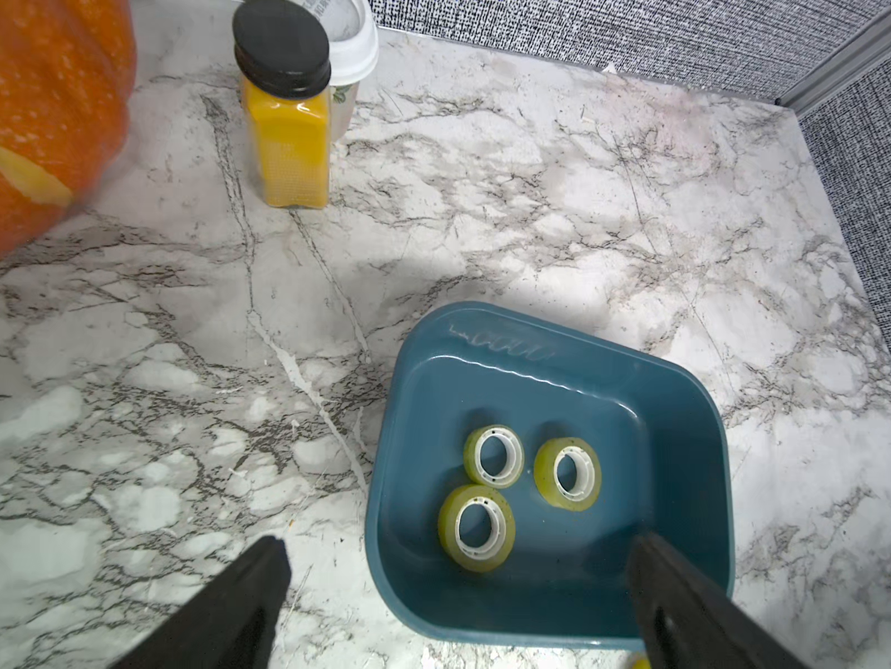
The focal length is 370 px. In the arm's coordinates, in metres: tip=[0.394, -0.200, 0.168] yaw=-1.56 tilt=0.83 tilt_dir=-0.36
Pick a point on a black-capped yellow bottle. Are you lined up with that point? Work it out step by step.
Black-capped yellow bottle: pixel (292, 144)
Going straight down, the gripper lands at: (382, 509)
Gap right in the image ~ -0.058 m
Gap up in the image ~ 0.176 m
Image right, in the arm's axes = (cos(yaw), sin(yaw)) = (cos(-1.56), sin(-1.56)) = (0.011, -1.000)
Image up, in the arm's axes = (-sin(yaw), cos(yaw)) = (1.000, 0.011)
Move = gap right * image right + gap up * image up = -0.058 * (0.011, -1.000) + 0.176 * (1.000, 0.011) = (0.175, 0.060) m
Target = tip + move = (0.394, -0.200) + (0.175, 0.060) = (0.569, -0.140) m
Length of the move = sqrt(0.175**2 + 0.060**2) = 0.185 m
Lined up (within 0.02 m)? 0.185 >= 0.02, so no
